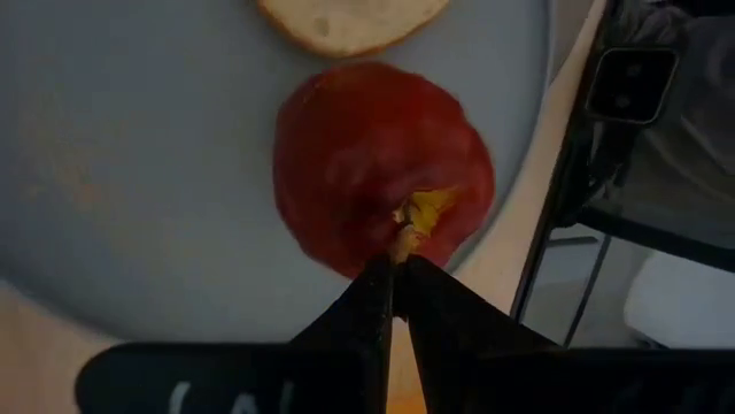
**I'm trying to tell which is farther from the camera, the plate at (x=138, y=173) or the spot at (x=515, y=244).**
spot at (x=515, y=244)

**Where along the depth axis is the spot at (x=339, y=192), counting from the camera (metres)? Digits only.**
0.114

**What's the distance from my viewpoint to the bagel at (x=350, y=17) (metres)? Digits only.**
0.148

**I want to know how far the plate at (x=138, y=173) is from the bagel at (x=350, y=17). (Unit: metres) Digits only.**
0.103

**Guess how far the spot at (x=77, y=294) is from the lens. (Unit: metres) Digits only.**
0.140

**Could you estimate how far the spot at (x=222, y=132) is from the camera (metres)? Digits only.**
0.152

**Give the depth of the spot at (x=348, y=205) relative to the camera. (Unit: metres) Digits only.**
0.114

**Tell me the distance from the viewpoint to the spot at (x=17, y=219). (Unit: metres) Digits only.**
0.127

